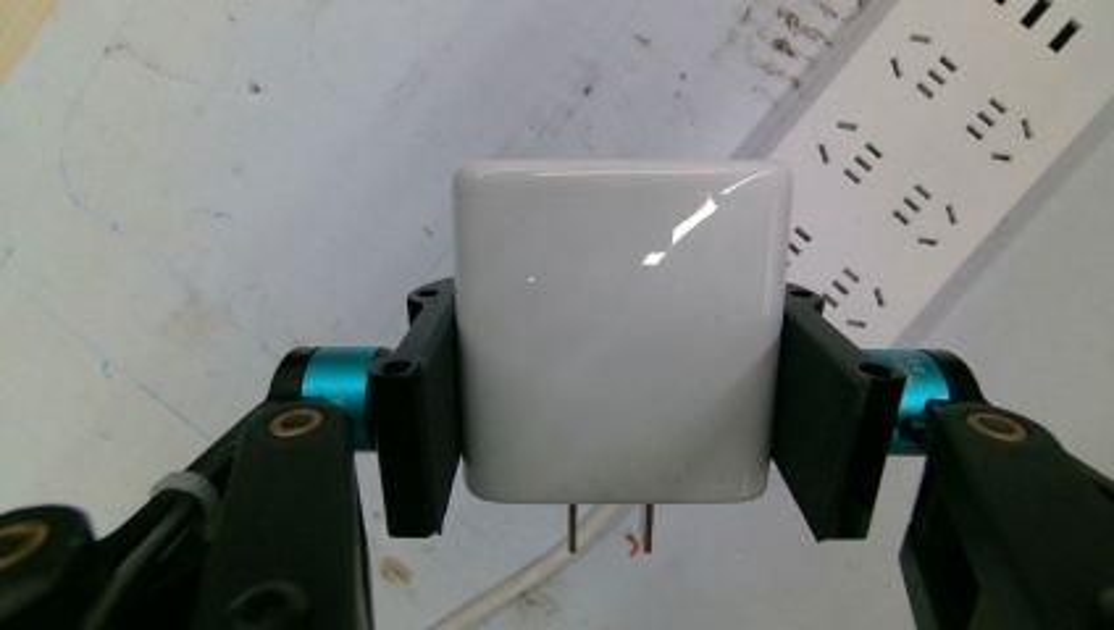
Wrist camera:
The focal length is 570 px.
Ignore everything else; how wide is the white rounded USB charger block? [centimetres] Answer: roughly 4.9 centimeters
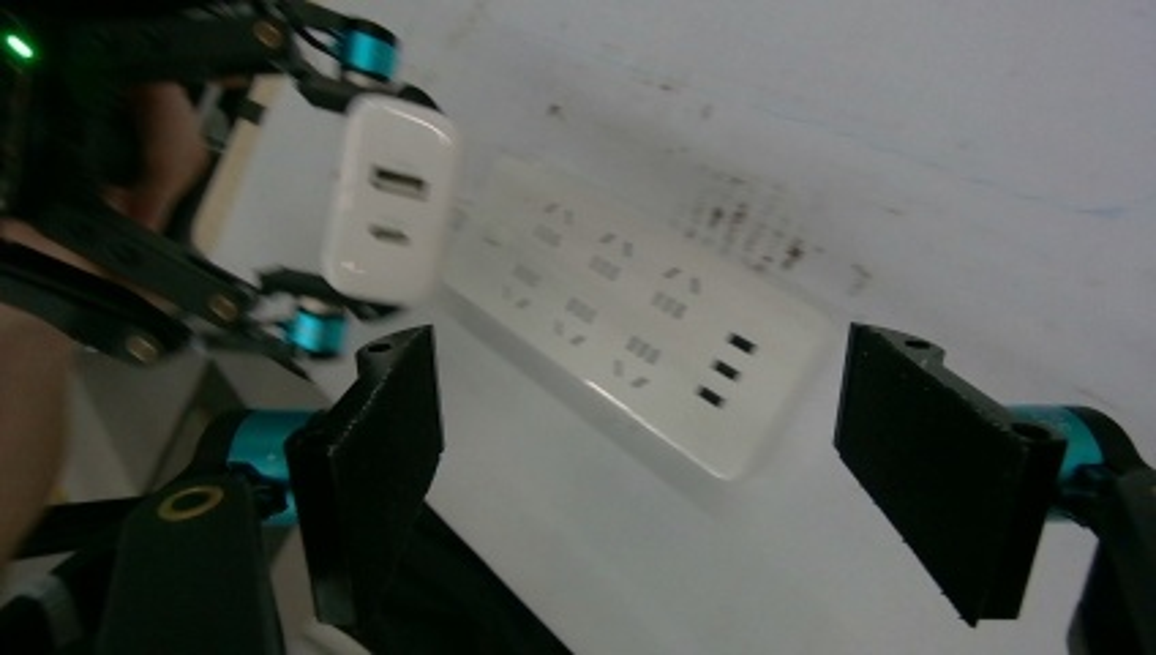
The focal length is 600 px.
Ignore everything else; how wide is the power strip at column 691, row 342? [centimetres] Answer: roughly 8.4 centimeters
